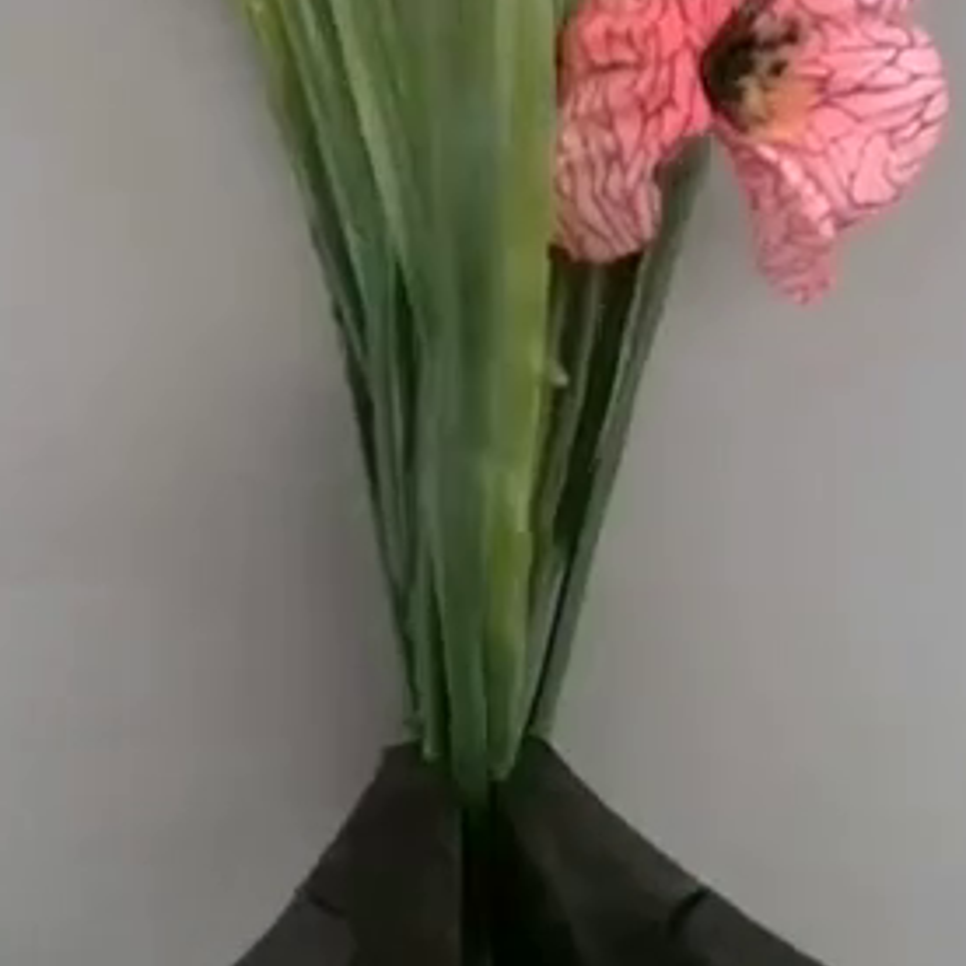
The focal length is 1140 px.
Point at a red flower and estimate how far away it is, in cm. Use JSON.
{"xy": [778, 57], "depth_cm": 9.5}
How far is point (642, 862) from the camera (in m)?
0.079
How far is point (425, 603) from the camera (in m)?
0.102
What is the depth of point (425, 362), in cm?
9.8
